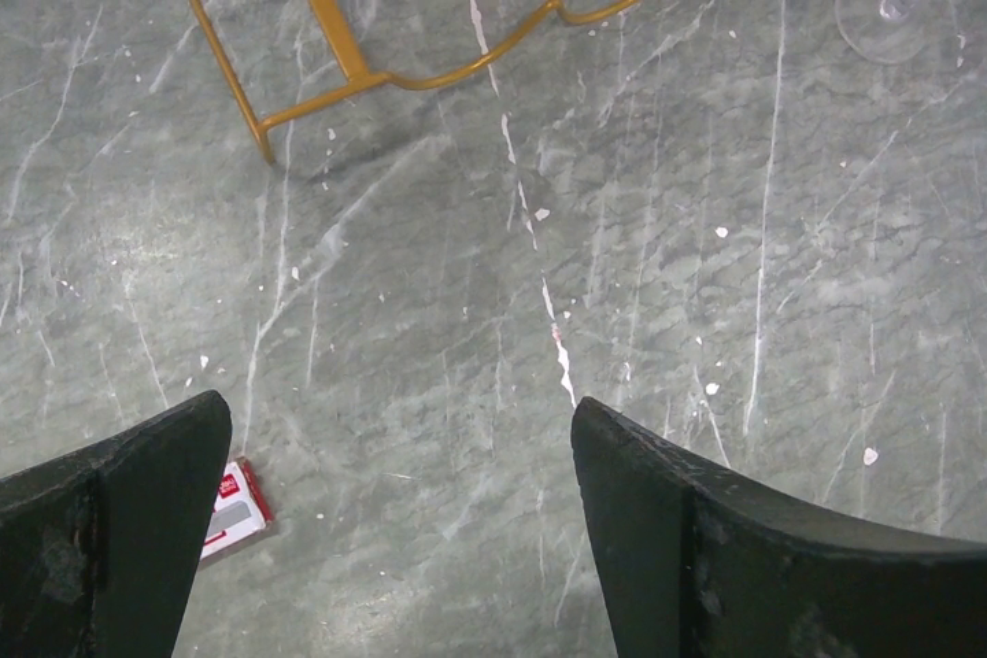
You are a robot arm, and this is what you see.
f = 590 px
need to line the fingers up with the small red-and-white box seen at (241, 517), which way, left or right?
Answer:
Left
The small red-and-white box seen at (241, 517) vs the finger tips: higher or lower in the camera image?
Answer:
Lower
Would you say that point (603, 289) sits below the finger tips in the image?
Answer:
No
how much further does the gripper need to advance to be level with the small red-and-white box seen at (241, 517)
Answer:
0.031 metres
